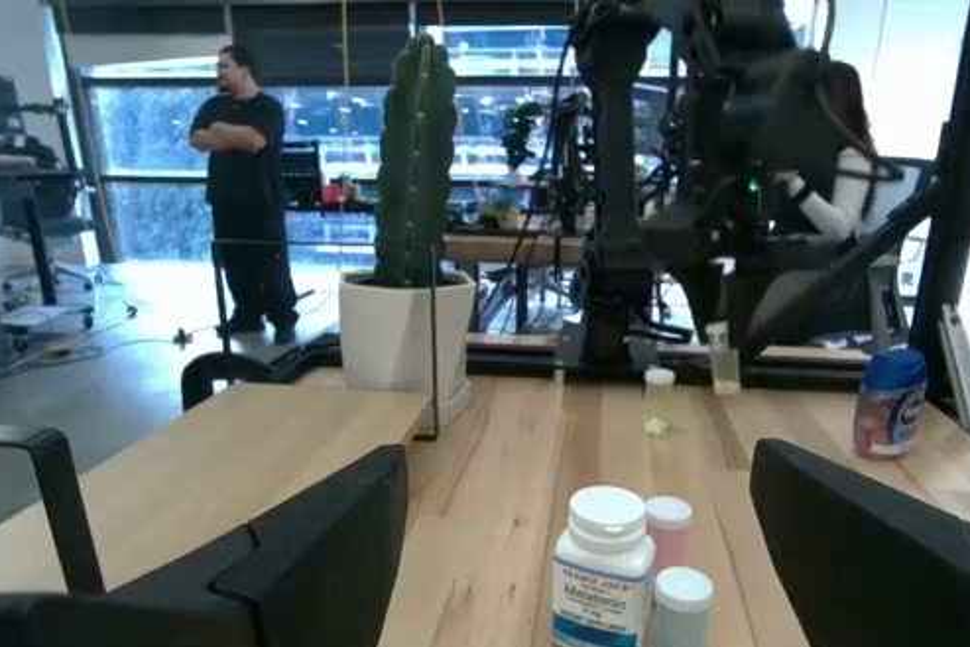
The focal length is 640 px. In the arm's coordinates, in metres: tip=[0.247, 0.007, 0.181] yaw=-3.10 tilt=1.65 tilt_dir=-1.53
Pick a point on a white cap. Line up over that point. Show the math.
White cap: pixel (683, 587)
Going straight down, the gripper lands: below the picture
Error right in the picture ≈ 0.069 m
Error up in the picture ≈ 0.158 m
Picture right, in the arm's axes = (cos(yaw), sin(yaw)) = (cos(-3.10), sin(-3.10)) = (-0.999, -0.042)
Picture up, in the arm's axes = (-sin(yaw), cos(yaw)) = (0.042, -0.999)
Move = error right * picture right + error up * picture up = 0.069 * (-0.999, -0.042) + 0.158 * (0.042, -0.999) = (-0.062, -0.161) m
New position = tip + move = (0.247, 0.007) + (-0.062, -0.161) = (0.185, -0.154) m
Length of the move = sqrt((-0.062)^2 + (-0.161)^2) = 0.173 m
Already lined up (within 0.02 m)? 0.173 >= 0.02, so no
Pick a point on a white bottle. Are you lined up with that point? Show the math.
White bottle: pixel (605, 547)
Going straight down, the gripper lands: below the picture
Error right in the picture ≈ 0.033 m
Error up in the picture ≈ 0.176 m
Picture right, in the arm's axes = (cos(yaw), sin(yaw)) = (cos(-3.10), sin(-3.10)) = (-0.999, -0.042)
Picture up, in the arm's axes = (-sin(yaw), cos(yaw)) = (0.042, -0.999)
Move = error right * picture right + error up * picture up = 0.033 * (-0.999, -0.042) + 0.176 * (0.042, -0.999) = (-0.026, -0.177) m
New position = tip + move = (0.247, 0.007) + (-0.026, -0.177) = (0.221, -0.170) m
Length of the move = sqrt((-0.026)^2 + (-0.177)^2) = 0.179 m
Lined up (within 0.02 m)? 0.179 >= 0.02, so no
